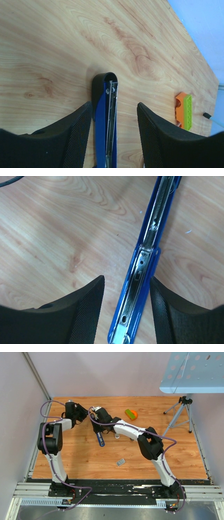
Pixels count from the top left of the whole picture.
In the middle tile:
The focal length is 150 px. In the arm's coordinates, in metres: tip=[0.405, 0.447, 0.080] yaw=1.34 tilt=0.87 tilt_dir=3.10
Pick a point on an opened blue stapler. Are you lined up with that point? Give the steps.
Opened blue stapler: pixel (152, 228)
Going straight down, the gripper lands at: (132, 276)
Gap right in the picture ≈ 0.023 m
Gap up in the picture ≈ 0.054 m
Picture right, in the arm's axes = (cos(yaw), sin(yaw)) = (cos(1.34), sin(1.34)) = (0.229, 0.973)
Picture up, in the arm's axes = (-sin(yaw), cos(yaw)) = (-0.973, 0.229)
Move = gap right * picture right + gap up * picture up = 0.023 * (0.229, 0.973) + 0.054 * (-0.973, 0.229) = (-0.047, 0.035) m
Target = tip + move = (0.405, 0.447) + (-0.047, 0.035) = (0.358, 0.482) m
Distance to move = sqrt((-0.047)^2 + 0.035^2) = 0.059 m
Lined up (within 0.02 m)? 0.059 >= 0.02, so no
